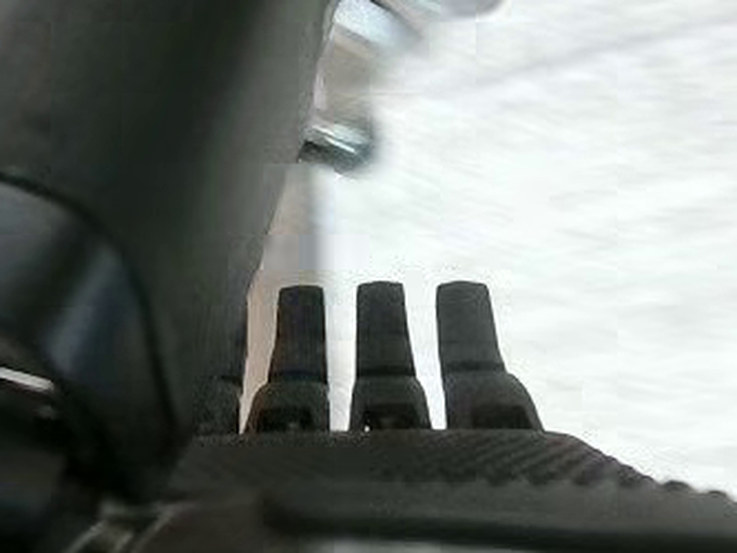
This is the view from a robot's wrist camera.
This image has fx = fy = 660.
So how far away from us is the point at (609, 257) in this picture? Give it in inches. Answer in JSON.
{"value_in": 24.9}
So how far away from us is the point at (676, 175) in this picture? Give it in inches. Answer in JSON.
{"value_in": 24.9}
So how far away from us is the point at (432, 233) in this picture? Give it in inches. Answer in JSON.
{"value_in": 25.0}
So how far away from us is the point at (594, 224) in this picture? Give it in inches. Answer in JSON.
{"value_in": 24.9}
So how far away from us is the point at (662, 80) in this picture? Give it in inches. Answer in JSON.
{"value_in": 25.0}
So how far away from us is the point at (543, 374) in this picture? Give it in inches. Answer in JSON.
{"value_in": 24.9}
